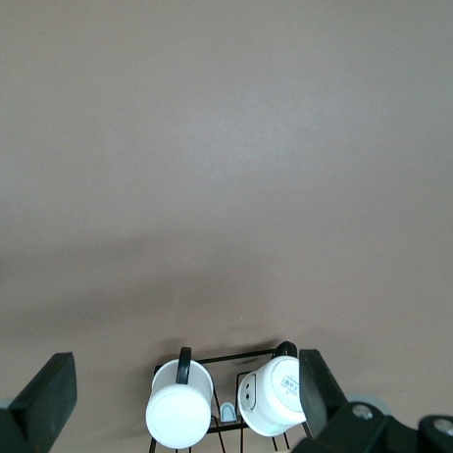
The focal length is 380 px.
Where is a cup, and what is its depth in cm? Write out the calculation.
Position in the image: (178, 404)
Edges: (151, 395), (210, 401)
Apparent size = √((210 − 151)² + (401 − 395)²) = 59 px
Physical size ≈ 7.9 cm
Depth = focal length × physical size / apparent size = 380 × 7.9 / 59 = 50.9 cm
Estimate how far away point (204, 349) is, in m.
0.65
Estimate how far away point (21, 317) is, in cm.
62.7
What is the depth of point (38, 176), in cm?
60.1
